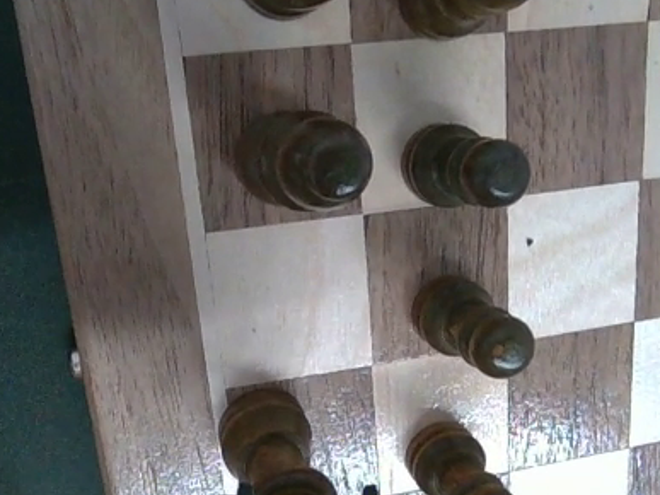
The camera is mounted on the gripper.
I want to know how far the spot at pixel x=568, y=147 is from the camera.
~13.5 cm
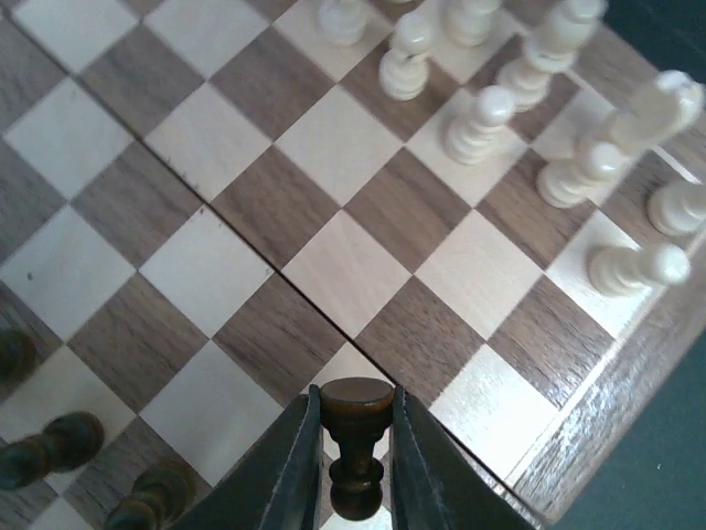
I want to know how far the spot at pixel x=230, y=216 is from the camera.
~13.4 cm
